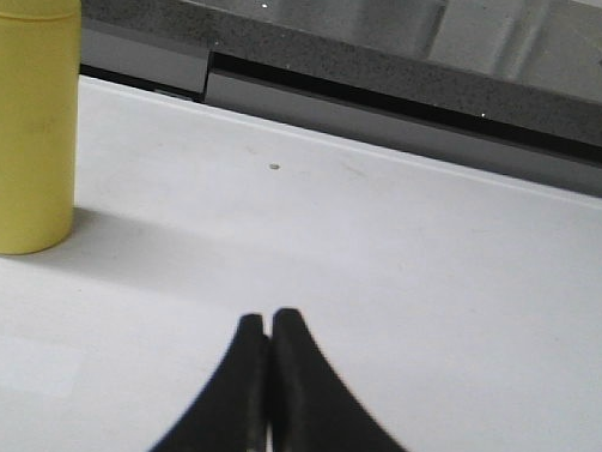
How far away from the viewer does the spot at (383, 285) sit? Measure in millimetres. Number only.
Answer:
409
What's the as-the-crow-flies distance from the spot at (273, 415) to the spot at (413, 56)? Measure in millimetres. Number only.
Answer:
488
Depth ordering question: the spot at (413, 56) in front of the spot at (190, 282) relative to the camera?
Answer:
no
So how far away from us is the spot at (338, 32) in this picture? Measure in millimetres. Number only.
Answer:
541
what is distance between the spot at (383, 285) and the spot at (190, 282)
Measure in millimetres. Number only.
Answer:
132
